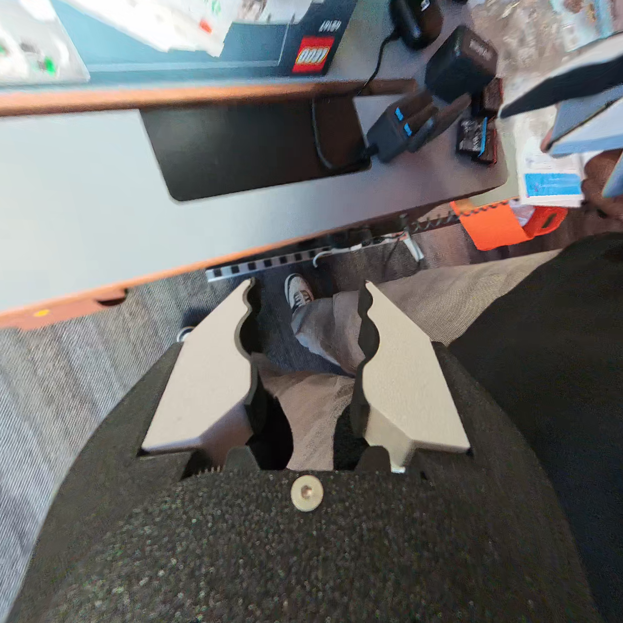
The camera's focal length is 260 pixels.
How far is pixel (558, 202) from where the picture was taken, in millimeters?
621 millimeters or so.
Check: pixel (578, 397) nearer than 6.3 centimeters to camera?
no
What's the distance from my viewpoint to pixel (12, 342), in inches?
It's 30.7 inches away.
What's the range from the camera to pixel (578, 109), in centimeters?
Looks like 16.1 centimeters.
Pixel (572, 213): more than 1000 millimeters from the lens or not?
yes
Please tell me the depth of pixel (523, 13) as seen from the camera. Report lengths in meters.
Estimated at 0.494 meters.
